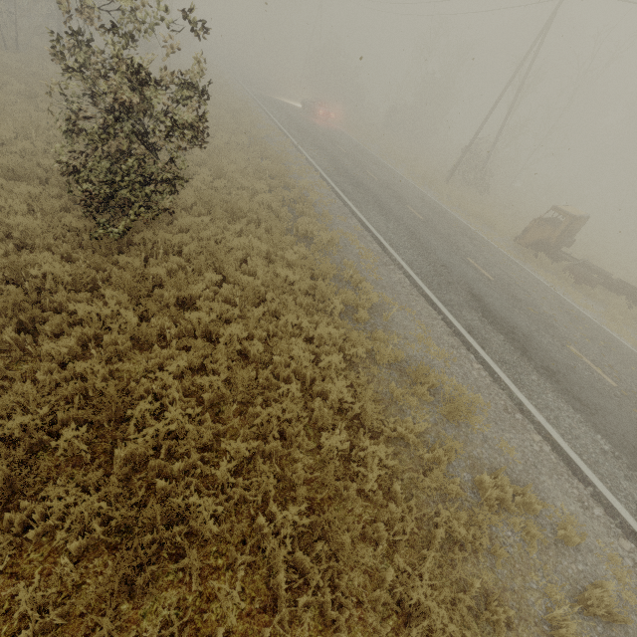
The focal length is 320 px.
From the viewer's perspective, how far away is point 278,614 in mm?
3793

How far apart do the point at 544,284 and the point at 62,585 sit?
16.7 meters

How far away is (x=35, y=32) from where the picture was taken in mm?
18344

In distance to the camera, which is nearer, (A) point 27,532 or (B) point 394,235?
(A) point 27,532

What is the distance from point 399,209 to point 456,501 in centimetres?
1342

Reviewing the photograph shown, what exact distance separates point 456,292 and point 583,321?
5316mm

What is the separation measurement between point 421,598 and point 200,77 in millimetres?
9135

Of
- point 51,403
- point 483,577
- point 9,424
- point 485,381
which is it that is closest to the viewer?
point 9,424

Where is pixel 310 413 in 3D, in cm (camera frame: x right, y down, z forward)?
(-16, 178, 595)

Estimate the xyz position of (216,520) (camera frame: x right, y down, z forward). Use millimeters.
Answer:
(-1389, 2744, 4336)

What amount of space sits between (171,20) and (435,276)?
9427 millimetres

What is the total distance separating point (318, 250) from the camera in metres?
10.7

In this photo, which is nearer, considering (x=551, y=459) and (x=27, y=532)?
(x=27, y=532)

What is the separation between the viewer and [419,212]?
53.0 feet

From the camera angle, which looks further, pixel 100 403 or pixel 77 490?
pixel 100 403

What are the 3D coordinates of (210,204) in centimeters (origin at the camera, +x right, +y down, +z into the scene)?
(-359, -379, 1060)

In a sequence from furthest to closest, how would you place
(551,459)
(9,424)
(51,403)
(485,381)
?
(485,381) → (551,459) → (51,403) → (9,424)

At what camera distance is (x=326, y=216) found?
12.9m

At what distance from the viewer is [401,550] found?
4.57 meters

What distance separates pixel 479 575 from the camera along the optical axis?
4.58m

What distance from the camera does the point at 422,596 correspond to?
3.80 m
